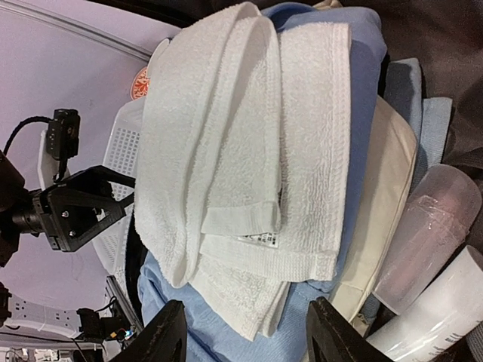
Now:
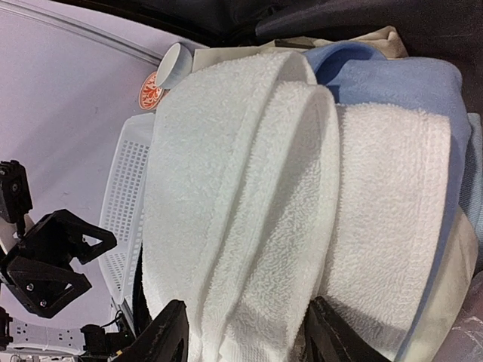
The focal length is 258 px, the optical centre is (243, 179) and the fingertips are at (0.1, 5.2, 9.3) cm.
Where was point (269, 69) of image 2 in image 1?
[232, 13]
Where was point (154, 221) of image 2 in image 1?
[150, 140]
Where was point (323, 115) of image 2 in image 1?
[267, 34]
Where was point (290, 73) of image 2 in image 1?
[245, 14]
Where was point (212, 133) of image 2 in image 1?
[195, 58]
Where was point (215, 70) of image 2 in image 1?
[198, 23]
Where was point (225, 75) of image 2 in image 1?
[204, 24]
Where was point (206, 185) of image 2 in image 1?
[191, 91]
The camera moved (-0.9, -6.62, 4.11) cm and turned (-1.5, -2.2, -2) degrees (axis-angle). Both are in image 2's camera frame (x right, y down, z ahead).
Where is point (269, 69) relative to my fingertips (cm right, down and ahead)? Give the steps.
Same point in image 1: (232, 13)
Lens distortion: too large to triangulate
Estimated depth ≈ 10.1 cm
Right of the camera ≈ 1.1 cm
Down from the camera ≈ -4.7 cm
Offset = (right, down, depth) − fingertips = (1.1, -4.7, 10.1) − (0.1, 5.2, 9.3) = (1.0, -9.9, 0.8) cm
Between the fingers? no
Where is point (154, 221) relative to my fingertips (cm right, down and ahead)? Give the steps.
Same point in image 1: (150, 140)
Lens distortion: small
With the camera's turn undone = (150, 140) rotated by (1.5, 2.2, 2) degrees = (162, 131)
Disparity in y = 131 − 221 = -90 px
Pixels from centre = 131 − 179 = -48 px
Depth = (focal length × move down − pixels from centre × move ahead) ÷ disparity = (258 × (-6.62) − (-48) × 4.11) ÷ (-90) = (-1707.96 − (-197.28)) ÷ (-90) = -1510.68 ÷ (-90) = 16.8 cm
Right of the camera ≈ -6.1 cm
Down from the camera ≈ 2.9 cm
Offset = (right, down, depth) − fingertips = (-6.1, 2.9, 16.8) − (0.1, 5.2, 9.3) = (-6.2, -2.3, 7.5) cm
Between the fingers? no
